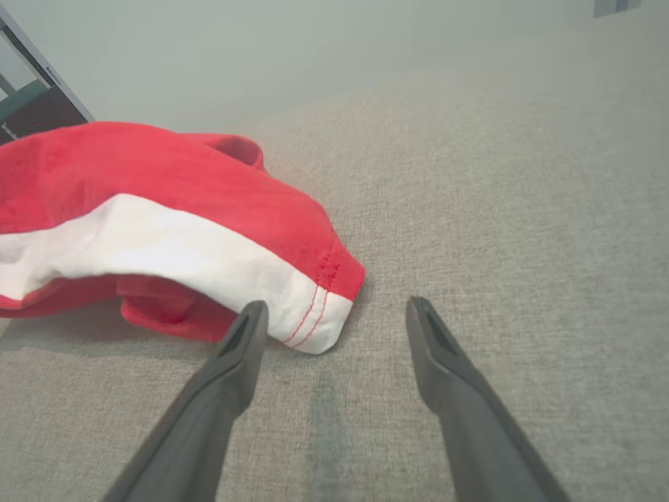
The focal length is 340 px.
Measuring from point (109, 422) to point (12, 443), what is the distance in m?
0.07

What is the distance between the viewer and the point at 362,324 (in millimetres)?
130

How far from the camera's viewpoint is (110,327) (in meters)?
0.19

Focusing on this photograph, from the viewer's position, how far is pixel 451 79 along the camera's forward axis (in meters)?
0.27

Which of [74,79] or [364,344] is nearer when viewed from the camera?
[364,344]

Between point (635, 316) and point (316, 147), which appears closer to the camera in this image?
point (635, 316)

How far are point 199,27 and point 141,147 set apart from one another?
595mm

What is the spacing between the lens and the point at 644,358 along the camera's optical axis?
91mm

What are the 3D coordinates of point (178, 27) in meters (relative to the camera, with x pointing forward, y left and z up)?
(0.617, 0.271, 0.387)

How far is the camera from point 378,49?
58.7 cm

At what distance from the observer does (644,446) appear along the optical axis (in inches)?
3.12

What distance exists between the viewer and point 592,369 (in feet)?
0.31

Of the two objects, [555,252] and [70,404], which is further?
[70,404]

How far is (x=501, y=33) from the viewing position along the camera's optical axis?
1.768 feet

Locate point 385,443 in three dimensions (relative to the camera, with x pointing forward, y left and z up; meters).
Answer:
(0.100, -0.016, -0.059)

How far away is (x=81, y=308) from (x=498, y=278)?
24.8cm

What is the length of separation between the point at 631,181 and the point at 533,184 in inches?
1.34
